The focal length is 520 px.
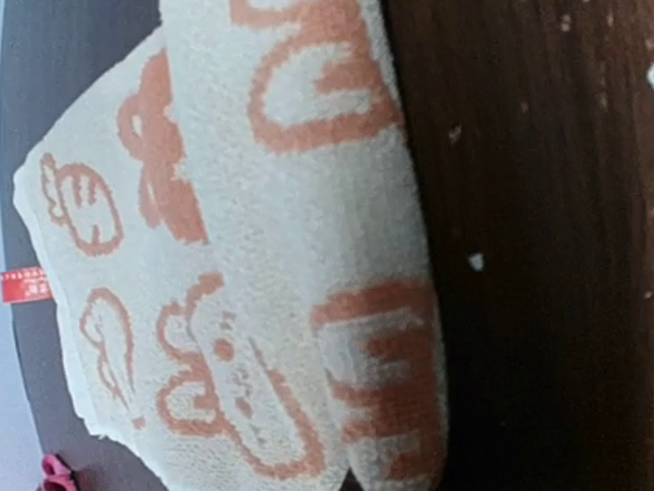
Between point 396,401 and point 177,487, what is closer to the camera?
point 396,401

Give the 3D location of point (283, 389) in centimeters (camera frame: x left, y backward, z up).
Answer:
(0.9, -10.3, -2.9)

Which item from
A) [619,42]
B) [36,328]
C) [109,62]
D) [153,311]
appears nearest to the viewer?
[619,42]

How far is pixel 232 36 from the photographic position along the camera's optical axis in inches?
3.07

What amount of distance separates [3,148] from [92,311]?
0.330 meters

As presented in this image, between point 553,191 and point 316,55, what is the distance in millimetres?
41

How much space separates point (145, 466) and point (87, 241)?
0.110m

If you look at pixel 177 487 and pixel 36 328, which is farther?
pixel 36 328

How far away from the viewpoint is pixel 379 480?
0.244 ft

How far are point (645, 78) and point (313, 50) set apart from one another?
0.159 feet

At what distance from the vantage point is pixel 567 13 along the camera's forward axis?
0.221ft

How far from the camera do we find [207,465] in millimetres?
141

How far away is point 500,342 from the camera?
83 millimetres

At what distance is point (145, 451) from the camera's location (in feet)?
0.559

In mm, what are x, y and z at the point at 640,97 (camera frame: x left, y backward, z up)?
(-44, -62, 21)

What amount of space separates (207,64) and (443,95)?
0.041m

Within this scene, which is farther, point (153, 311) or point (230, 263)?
point (153, 311)

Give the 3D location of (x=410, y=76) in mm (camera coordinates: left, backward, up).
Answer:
(-15, -90, 31)

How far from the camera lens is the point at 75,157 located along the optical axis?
0.562 ft

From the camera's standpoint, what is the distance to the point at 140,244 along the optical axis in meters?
0.149

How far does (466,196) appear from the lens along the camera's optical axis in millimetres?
85

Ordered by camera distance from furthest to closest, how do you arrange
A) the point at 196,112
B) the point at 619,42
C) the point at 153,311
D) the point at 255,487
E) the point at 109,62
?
the point at 109,62, the point at 153,311, the point at 255,487, the point at 196,112, the point at 619,42

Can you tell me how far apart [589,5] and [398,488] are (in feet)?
0.258
